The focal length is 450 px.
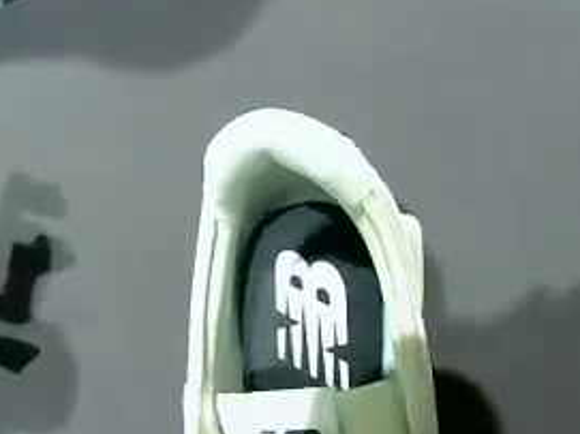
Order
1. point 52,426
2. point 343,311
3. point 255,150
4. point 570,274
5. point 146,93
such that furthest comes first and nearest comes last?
1. point 146,93
2. point 52,426
3. point 570,274
4. point 343,311
5. point 255,150

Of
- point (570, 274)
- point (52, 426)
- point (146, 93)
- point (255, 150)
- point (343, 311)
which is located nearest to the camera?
point (255, 150)

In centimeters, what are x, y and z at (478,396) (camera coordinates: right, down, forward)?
(9.2, 8.7, 19.6)

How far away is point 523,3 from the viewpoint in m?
0.257

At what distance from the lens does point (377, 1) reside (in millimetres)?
277

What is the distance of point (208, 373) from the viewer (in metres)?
0.143

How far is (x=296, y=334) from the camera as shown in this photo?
0.183 meters

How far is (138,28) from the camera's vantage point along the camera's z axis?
0.314m

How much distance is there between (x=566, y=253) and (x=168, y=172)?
231 mm

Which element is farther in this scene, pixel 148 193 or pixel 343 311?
pixel 148 193

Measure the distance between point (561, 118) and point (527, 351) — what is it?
137 millimetres

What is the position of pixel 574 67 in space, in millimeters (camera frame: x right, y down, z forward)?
(176, -102, 236)

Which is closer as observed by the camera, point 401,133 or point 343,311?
point 343,311

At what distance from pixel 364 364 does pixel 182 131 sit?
180 millimetres

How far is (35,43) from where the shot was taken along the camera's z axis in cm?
34.3

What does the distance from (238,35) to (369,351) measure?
222 millimetres

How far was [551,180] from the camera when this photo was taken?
8.65 inches

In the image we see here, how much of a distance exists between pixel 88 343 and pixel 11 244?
104 mm

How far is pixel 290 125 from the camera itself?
121 millimetres

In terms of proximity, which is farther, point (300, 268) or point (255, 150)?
point (300, 268)

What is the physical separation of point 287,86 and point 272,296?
13.9 centimetres

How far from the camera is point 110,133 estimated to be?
288mm

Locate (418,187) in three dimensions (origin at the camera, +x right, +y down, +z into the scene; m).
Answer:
(0.067, -0.017, 0.234)
